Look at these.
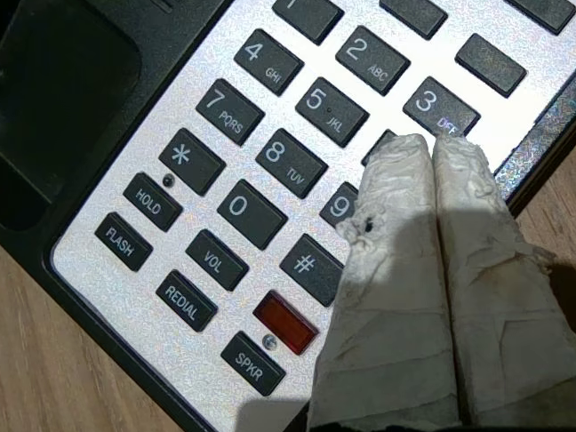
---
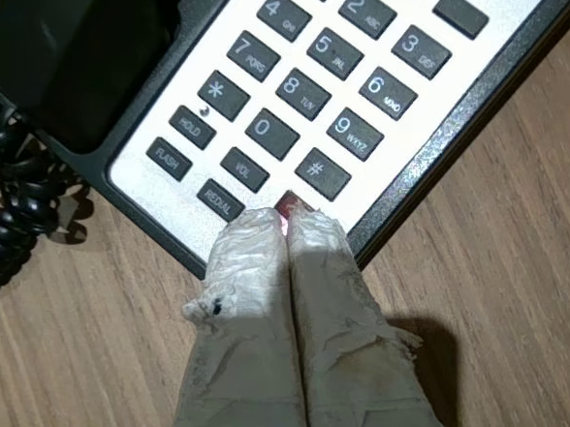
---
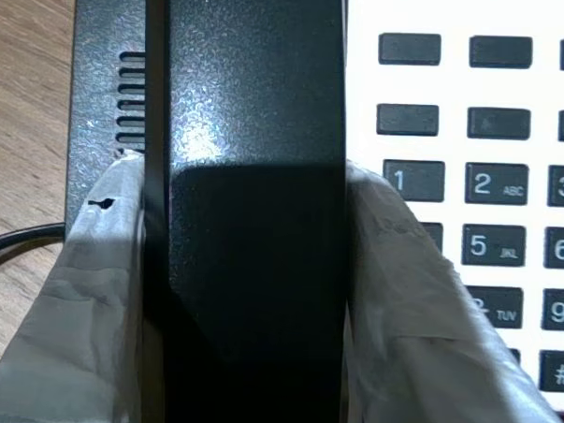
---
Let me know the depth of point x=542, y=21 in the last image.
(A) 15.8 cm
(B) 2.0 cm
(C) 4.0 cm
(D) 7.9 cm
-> (A) 15.8 cm
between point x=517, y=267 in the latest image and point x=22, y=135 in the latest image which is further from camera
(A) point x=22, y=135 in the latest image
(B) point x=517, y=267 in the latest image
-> (A) point x=22, y=135 in the latest image
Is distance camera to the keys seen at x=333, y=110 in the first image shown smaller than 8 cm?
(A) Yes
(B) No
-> (B) No
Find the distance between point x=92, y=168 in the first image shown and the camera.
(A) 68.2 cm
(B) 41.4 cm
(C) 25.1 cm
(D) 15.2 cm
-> (D) 15.2 cm
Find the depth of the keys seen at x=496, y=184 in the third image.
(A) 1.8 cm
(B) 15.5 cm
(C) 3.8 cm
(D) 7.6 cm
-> (B) 15.5 cm
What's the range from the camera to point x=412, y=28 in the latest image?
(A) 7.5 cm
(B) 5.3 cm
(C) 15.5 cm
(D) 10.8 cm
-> (C) 15.5 cm
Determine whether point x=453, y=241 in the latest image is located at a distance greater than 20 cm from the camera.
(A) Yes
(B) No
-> (B) No
